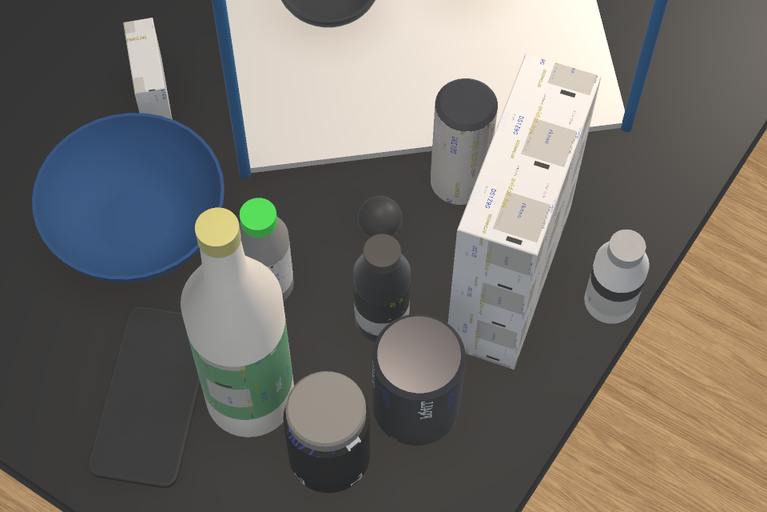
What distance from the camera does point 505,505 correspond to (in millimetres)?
1240

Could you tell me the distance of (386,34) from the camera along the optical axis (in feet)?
4.749

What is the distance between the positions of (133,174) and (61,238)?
96mm

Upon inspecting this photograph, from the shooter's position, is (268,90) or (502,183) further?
(268,90)

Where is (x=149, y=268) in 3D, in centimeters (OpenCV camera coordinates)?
(-20.6, 1.1, 132.6)

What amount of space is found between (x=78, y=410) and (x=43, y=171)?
216 millimetres

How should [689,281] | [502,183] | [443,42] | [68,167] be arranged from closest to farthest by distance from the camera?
[502,183] → [68,167] → [443,42] → [689,281]

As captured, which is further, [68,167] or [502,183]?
[68,167]

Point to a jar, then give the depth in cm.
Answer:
(327, 432), 115.1 cm

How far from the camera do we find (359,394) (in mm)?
1166

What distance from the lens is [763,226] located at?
2.349m

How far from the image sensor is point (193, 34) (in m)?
1.457

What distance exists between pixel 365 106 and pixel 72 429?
0.403 meters

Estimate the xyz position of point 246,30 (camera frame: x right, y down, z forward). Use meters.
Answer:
(-0.132, -0.217, 1.449)

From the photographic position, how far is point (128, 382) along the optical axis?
1280mm

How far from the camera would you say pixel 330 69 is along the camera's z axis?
1.428m

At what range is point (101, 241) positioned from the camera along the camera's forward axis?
134.7 cm

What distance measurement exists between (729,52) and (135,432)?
670 millimetres

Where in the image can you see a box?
(519, 208)
